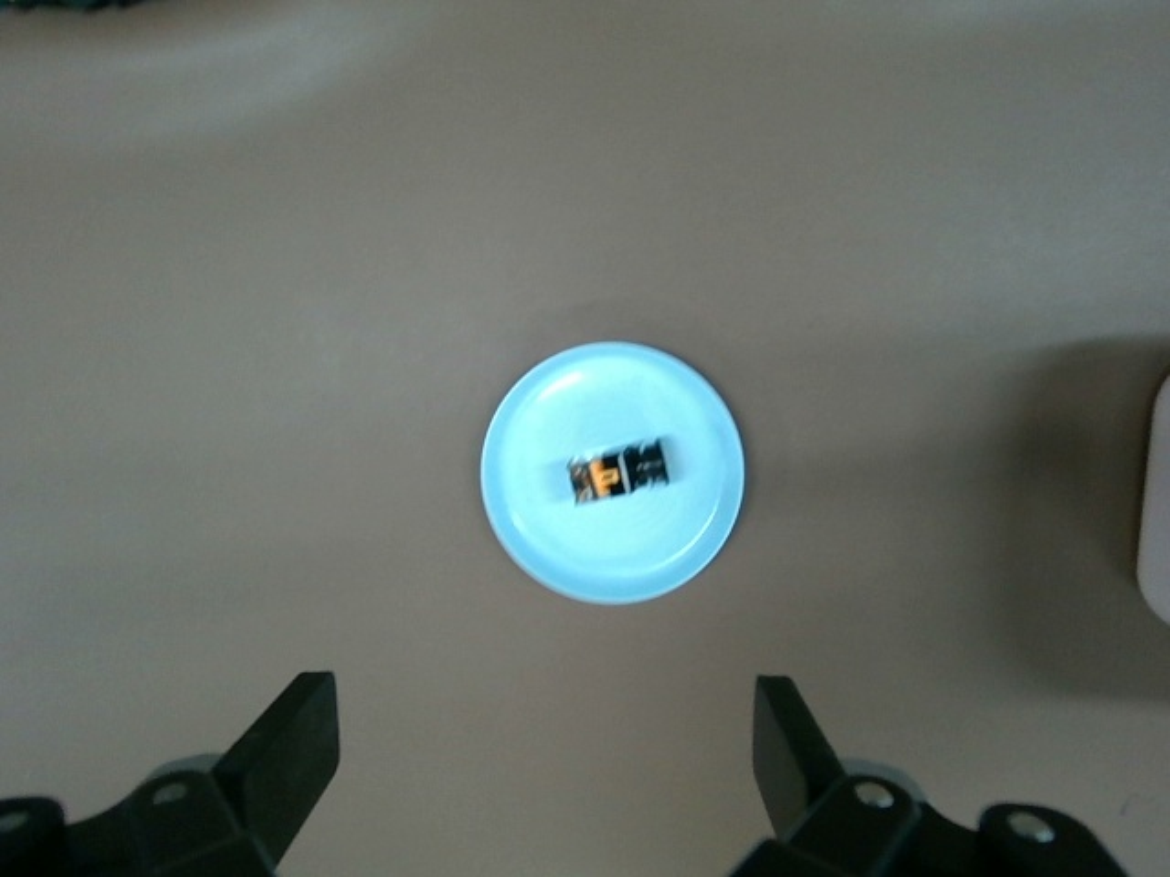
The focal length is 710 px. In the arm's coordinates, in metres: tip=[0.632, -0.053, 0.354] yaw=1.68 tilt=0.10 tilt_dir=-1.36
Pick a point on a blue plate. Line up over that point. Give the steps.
Blue plate: at (595, 401)
Spot straight below the gripper: (624, 490)
Gap right in the image ~ -0.022 m
Gap up in the image ~ 0.060 m
Image right, in the arm's axes = (cos(yaw), sin(yaw)) = (cos(1.68), sin(1.68)) = (-0.109, 0.994)
Image up, in the arm's axes = (-sin(yaw), cos(yaw)) = (-0.994, -0.109)
Move = gap right * image right + gap up * image up = -0.022 * (-0.109, 0.994) + 0.060 * (-0.994, -0.109) = (-0.057, -0.028) m
Goal = tip + move = (0.632, -0.053) + (-0.057, -0.028) = (0.575, -0.081) m
Length of the move = sqrt((-0.057)**2 + (-0.028)**2) = 0.064 m
Already lined up (within 0.02 m)? 0.064 >= 0.02, so no
